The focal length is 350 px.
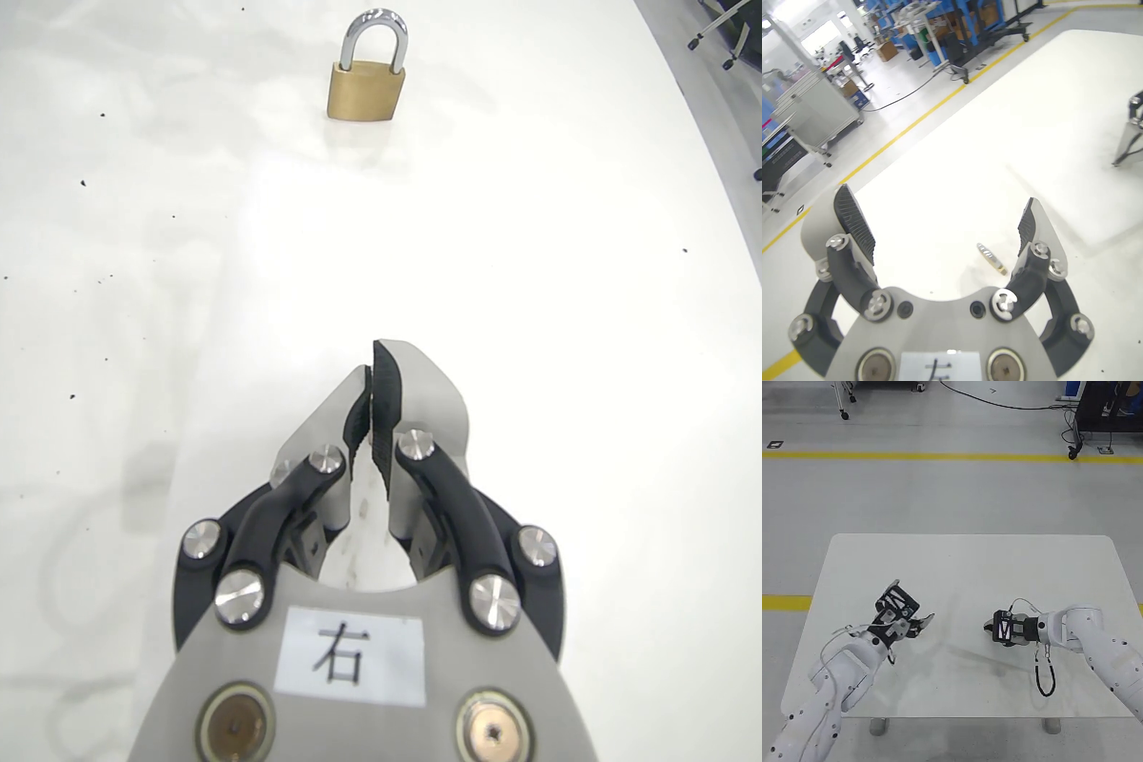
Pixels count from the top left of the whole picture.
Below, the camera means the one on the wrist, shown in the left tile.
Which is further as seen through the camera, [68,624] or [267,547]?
[68,624]

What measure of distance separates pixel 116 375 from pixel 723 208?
1.560ft

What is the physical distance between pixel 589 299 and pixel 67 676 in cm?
33.9

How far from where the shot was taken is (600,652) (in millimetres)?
188

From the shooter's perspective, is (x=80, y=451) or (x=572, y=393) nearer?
(x=80, y=451)

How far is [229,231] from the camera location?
0.178 m

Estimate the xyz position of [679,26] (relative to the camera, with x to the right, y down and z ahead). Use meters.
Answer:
(2.004, -2.337, 1.991)

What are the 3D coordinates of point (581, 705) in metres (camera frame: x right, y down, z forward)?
(0.105, 0.169, 0.180)

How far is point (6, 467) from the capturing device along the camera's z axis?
0.431 feet

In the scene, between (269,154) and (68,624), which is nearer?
(68,624)

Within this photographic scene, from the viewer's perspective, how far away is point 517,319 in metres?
0.213

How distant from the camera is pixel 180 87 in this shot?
186 millimetres

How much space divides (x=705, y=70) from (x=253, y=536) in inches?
133.25

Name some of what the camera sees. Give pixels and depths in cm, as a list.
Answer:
- polished silver shackle (376, 40): 23.1 cm
- white table (536, 288): 22.2 cm

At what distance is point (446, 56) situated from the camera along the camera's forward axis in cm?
24.5

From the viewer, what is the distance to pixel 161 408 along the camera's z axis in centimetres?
15.3

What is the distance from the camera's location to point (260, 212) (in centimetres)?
18.4

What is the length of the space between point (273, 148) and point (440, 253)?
12.1cm
